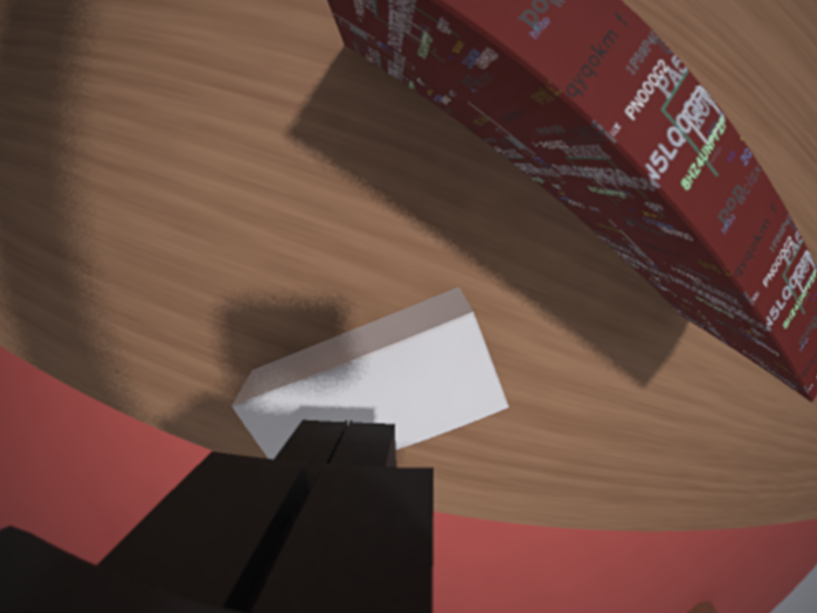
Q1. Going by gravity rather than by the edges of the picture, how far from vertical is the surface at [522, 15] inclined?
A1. 90 degrees

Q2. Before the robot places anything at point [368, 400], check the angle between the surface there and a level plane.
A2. 0 degrees

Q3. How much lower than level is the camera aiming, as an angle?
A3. 70 degrees

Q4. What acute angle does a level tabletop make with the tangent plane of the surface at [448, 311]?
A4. 90 degrees

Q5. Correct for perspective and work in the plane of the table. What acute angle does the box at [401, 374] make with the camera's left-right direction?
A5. 22 degrees

